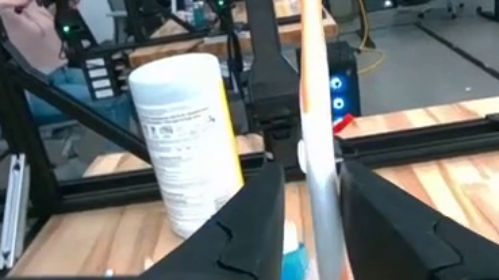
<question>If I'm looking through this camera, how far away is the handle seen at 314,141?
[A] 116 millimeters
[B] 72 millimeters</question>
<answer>A</answer>
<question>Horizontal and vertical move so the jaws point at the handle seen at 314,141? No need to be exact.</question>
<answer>1 millimeter left, then 7 millimeters up.</answer>
